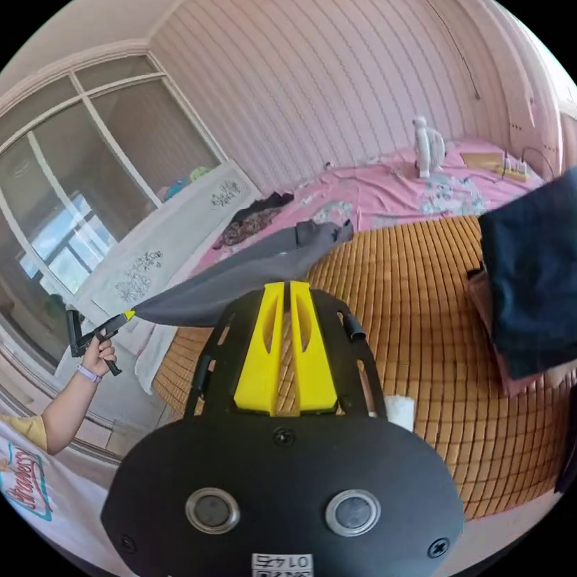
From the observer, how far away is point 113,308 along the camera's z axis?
2.877 ft

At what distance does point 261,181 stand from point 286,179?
270 millimetres

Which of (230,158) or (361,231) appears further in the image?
(230,158)

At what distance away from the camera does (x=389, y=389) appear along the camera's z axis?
0.318 meters

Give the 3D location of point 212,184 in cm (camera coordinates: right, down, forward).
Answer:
(-65.2, -89.2, 147.1)

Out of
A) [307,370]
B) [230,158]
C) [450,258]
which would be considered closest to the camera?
[307,370]

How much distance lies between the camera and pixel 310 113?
3.870ft

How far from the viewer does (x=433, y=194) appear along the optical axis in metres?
0.628

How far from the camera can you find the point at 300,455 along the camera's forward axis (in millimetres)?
41

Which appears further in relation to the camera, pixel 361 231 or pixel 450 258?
pixel 361 231

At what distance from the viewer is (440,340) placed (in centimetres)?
32.5

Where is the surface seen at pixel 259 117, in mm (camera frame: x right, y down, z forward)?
(-233, -1454, 1281)

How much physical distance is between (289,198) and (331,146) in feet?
2.027

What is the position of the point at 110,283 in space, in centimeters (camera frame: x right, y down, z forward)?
(-105.0, -2.0, 87.7)

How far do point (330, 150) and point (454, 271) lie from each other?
1.481 m

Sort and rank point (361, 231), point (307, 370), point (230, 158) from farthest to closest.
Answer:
point (230, 158) > point (361, 231) > point (307, 370)

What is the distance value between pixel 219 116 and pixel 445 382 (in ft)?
7.328

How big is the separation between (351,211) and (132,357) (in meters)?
1.500

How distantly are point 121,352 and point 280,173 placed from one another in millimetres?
1927

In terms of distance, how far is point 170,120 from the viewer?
1202 mm

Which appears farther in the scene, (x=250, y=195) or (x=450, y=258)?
(x=250, y=195)

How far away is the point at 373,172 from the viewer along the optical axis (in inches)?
40.36

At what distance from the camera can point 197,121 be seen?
1352mm
